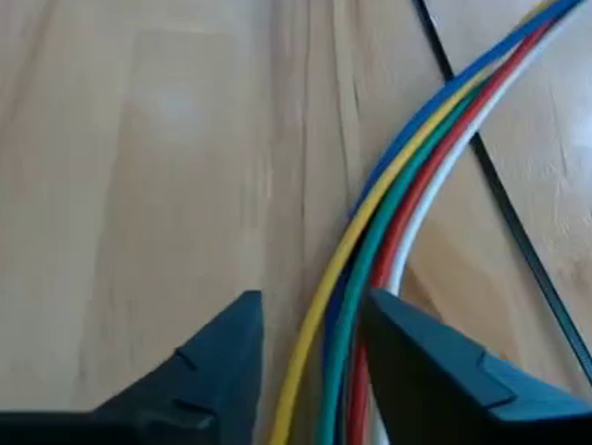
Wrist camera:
depth of pixel (248,32) = 8 inches
direct distance pixel (503,163)–pixel (234,263) = 4 inches
camera depth of pixel (503,163) = 7 inches
